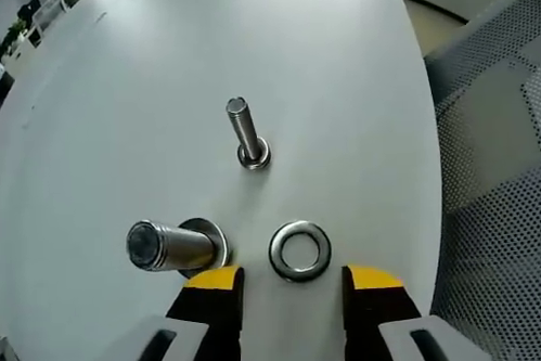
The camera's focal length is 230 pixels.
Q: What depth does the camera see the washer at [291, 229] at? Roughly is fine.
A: about 5 in
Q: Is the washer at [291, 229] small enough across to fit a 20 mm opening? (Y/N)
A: N
